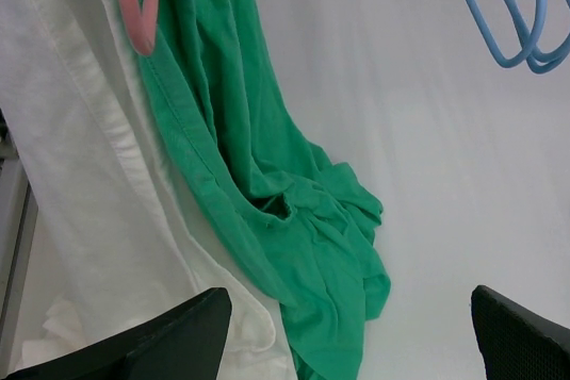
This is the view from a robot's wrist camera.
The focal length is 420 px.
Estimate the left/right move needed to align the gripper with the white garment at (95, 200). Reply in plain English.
That's 4.5 inches to the left.
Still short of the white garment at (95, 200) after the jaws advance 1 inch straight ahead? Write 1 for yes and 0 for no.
1
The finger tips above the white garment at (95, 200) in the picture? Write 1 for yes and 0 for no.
0.
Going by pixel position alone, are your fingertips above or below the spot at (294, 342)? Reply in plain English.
The fingertips appear above the spot at (294, 342) in the image.
